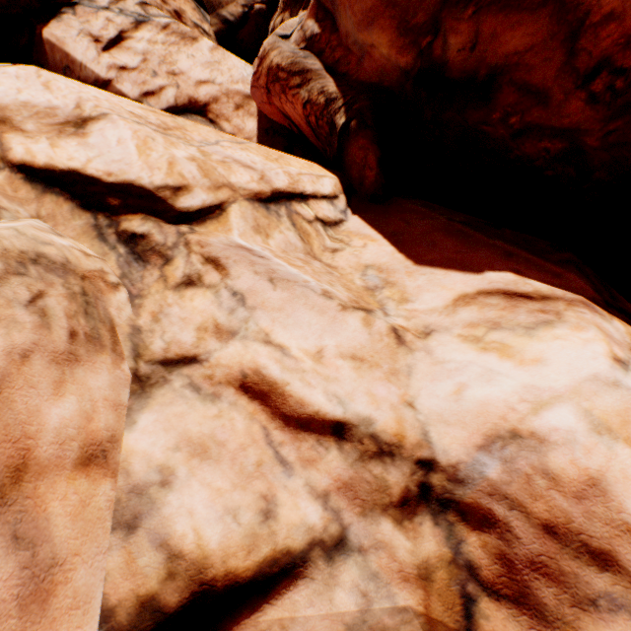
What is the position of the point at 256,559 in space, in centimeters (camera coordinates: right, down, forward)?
(-59, 247, 320)

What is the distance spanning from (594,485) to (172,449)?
4501 millimetres

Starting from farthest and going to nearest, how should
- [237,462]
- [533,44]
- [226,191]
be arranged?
1. [226,191]
2. [533,44]
3. [237,462]

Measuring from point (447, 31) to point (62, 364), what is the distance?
8267 millimetres

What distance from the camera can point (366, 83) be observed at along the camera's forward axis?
7.80m

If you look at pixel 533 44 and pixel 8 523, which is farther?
pixel 533 44

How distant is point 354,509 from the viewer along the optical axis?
3.52 m

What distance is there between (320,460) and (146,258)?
14.9 feet

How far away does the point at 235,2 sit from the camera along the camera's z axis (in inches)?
693

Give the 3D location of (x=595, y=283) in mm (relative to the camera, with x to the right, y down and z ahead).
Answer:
(4073, -467, 4598)

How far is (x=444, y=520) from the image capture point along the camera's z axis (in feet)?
10.8

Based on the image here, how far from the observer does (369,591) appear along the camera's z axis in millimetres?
3104

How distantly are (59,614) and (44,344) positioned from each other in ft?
8.37

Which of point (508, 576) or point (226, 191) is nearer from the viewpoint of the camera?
point (508, 576)

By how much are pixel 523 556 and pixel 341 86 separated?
9782 millimetres

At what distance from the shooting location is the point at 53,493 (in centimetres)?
297

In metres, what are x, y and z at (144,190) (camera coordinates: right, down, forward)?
(-3.40, -2.48, 6.28)

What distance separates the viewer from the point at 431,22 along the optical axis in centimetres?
611

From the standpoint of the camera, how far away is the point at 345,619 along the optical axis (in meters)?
3.00

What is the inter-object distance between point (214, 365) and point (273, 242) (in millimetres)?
3043

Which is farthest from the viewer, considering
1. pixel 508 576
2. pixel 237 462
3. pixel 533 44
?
pixel 533 44

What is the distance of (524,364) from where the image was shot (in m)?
3.73

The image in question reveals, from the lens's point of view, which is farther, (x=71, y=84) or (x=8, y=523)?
(x=71, y=84)
